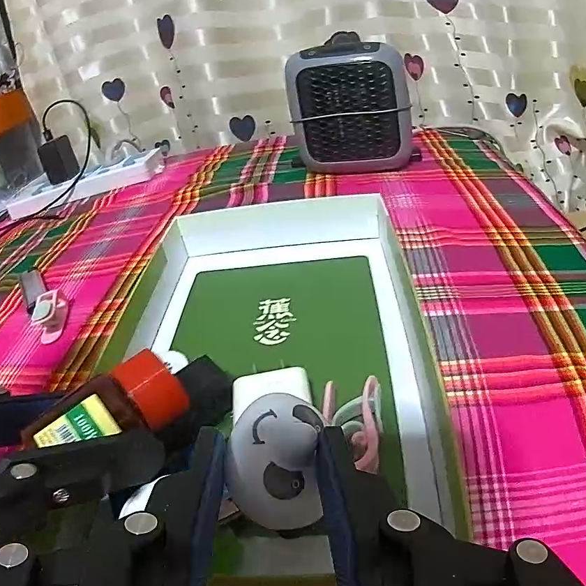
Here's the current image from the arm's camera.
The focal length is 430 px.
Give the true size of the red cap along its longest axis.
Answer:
1.0 inches.
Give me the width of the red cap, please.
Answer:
0.6 inches.
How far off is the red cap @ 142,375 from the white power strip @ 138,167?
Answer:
18.3 inches.
